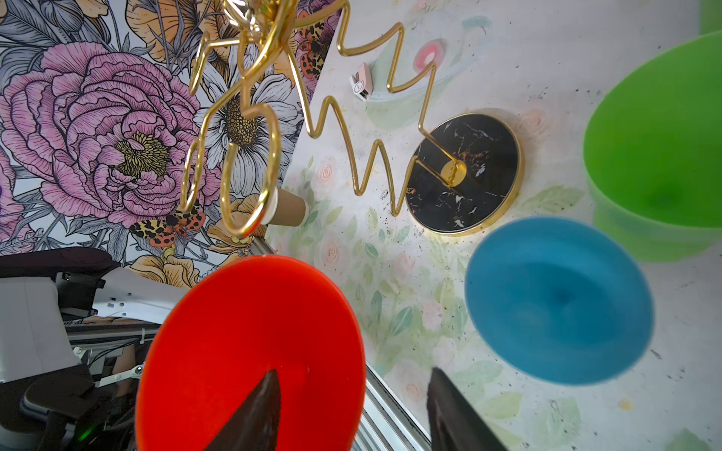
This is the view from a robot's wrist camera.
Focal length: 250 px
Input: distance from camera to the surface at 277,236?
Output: Somewhere near 685 mm.
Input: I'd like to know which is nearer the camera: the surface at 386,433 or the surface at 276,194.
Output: Pretty sure it's the surface at 386,433.
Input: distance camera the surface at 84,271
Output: It's about 373 mm away.
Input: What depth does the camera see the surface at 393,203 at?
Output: Depth: 419 mm.
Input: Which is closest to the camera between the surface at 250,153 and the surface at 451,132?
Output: It looks like the surface at 451,132 is nearer.
